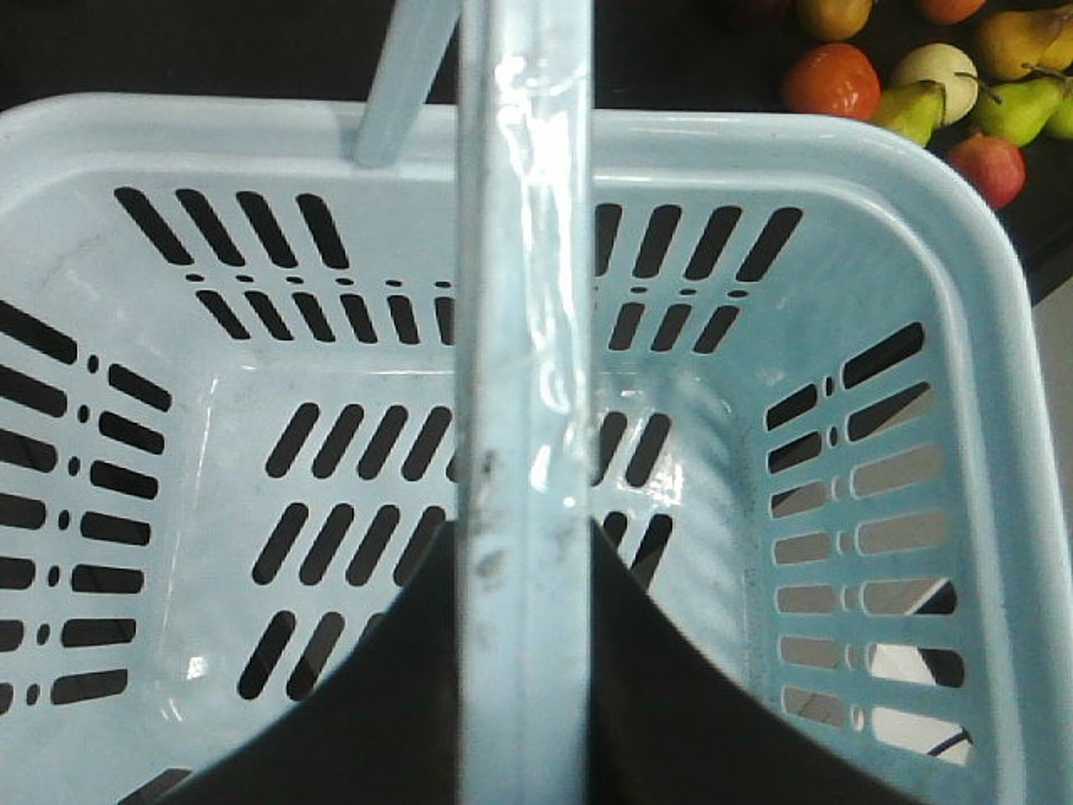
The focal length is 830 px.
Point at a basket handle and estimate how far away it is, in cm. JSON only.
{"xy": [411, 41], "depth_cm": 16.2}
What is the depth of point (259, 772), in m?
0.06
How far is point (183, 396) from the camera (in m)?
0.32
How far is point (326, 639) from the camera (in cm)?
30.8
